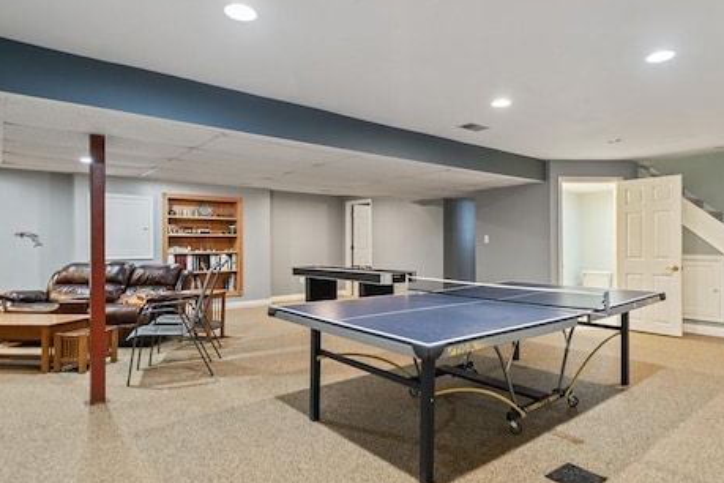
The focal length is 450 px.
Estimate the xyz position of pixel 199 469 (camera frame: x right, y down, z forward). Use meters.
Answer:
(-0.83, 1.18, 2.41)

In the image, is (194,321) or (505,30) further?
(194,321)

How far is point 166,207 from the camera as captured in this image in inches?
312

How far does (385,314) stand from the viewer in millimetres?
2733

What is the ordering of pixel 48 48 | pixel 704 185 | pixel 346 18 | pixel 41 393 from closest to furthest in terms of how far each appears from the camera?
pixel 346 18 < pixel 48 48 < pixel 41 393 < pixel 704 185

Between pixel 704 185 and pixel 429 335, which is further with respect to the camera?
pixel 704 185

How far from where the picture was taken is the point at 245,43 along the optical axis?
9.29 feet

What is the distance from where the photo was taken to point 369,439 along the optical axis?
2696 mm

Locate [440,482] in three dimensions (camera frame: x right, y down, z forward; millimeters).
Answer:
(396, 1183, 2178)

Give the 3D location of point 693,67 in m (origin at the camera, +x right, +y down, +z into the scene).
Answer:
(2.28, -1.20, 2.90)

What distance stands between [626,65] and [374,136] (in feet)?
7.77

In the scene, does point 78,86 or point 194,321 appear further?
point 194,321

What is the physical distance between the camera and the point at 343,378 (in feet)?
12.9

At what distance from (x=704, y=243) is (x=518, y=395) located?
4188mm

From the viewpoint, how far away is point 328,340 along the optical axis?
18.3ft

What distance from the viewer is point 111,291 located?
6056 mm

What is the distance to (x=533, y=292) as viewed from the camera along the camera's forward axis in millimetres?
3761

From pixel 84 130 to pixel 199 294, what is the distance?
194 centimetres

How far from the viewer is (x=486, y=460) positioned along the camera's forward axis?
2.39m

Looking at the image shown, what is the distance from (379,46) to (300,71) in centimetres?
72

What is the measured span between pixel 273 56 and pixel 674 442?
11.3 ft

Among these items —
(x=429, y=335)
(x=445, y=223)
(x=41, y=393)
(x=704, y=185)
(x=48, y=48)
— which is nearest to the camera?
(x=429, y=335)

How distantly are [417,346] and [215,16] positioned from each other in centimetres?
204
